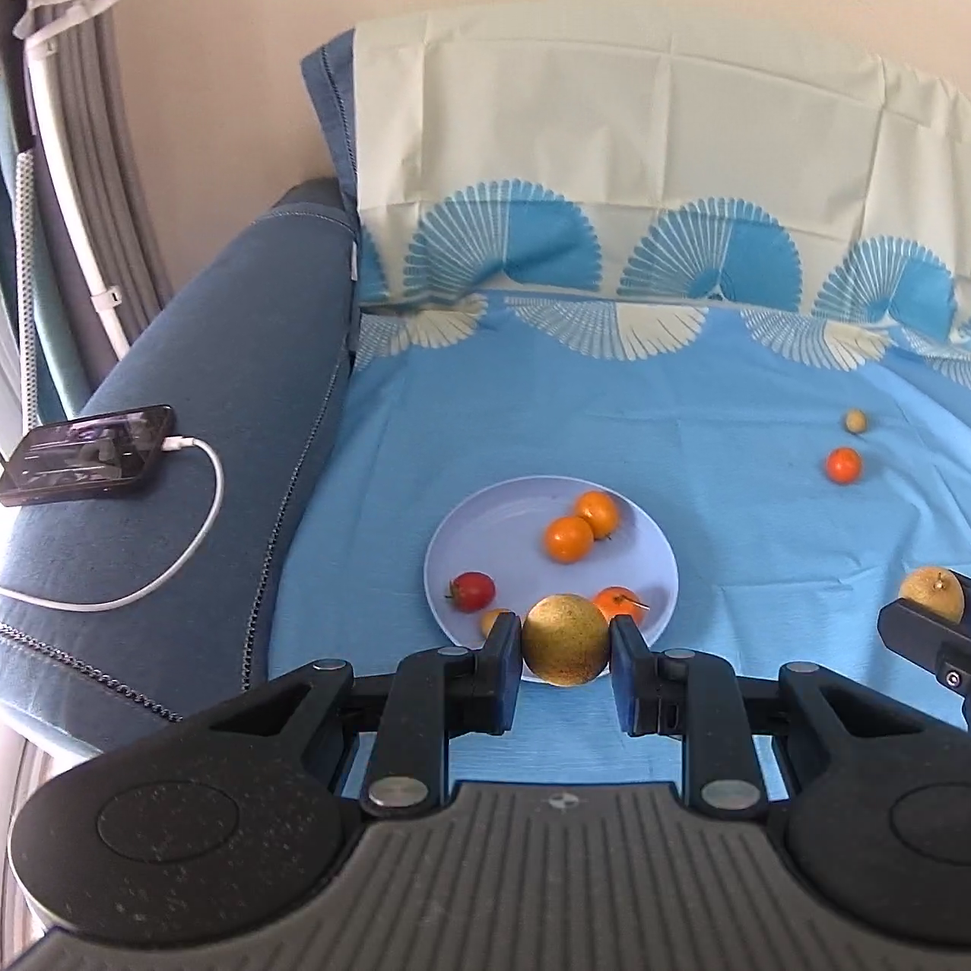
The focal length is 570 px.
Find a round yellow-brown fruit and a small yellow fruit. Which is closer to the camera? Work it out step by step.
Round yellow-brown fruit: at (566, 648), depth ≈ 13.1 cm
Small yellow fruit: at (856, 420), depth ≈ 57.0 cm
Compare the depths: 13.1 < 57.0
Closer to the camera: round yellow-brown fruit
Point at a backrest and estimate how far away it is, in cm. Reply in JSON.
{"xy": [661, 173], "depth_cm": 61.4}
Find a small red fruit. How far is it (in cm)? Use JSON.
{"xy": [472, 591], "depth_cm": 39.7}
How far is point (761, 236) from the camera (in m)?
0.67
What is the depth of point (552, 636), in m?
0.13
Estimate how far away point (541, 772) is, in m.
0.33
